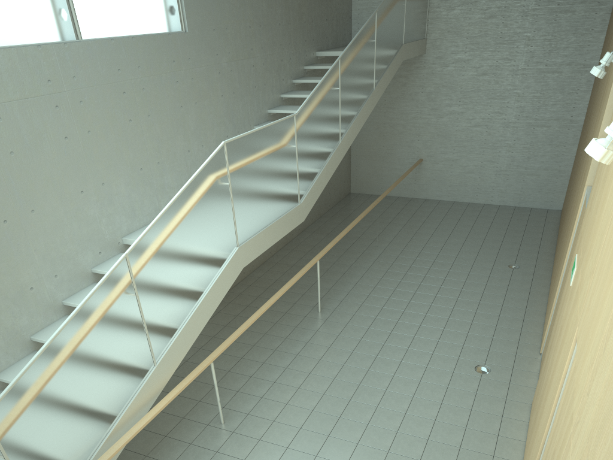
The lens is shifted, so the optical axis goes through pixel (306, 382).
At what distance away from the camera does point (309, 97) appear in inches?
238

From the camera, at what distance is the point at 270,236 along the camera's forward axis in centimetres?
587

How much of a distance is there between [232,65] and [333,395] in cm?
489

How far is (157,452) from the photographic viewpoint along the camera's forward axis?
17.2 feet

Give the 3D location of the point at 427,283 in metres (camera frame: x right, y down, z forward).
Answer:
(1.94, -1.59, 8.15)

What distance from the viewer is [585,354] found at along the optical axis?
240cm

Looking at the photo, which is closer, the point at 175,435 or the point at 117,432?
the point at 117,432

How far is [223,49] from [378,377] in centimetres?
488

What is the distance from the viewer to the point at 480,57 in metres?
9.78

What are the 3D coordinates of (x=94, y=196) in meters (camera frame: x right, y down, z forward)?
(-2.25, -1.97, 5.39)

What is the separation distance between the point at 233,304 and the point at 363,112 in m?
3.51

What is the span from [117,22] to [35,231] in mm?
2386

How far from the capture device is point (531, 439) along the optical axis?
445 cm

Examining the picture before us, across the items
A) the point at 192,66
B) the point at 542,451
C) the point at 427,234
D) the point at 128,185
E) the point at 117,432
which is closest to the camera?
the point at 542,451

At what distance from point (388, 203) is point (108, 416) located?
9285mm

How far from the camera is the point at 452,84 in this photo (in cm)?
1021

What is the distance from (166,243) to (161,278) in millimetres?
291

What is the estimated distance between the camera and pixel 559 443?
2.84m

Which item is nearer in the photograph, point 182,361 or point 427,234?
point 182,361

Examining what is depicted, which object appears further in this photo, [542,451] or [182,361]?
[182,361]

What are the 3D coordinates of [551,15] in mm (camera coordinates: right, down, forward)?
(4346, -6493, 9016)

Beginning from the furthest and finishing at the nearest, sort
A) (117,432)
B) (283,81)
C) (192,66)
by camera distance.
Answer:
(283,81), (192,66), (117,432)

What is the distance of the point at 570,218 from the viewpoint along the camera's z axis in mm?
6585
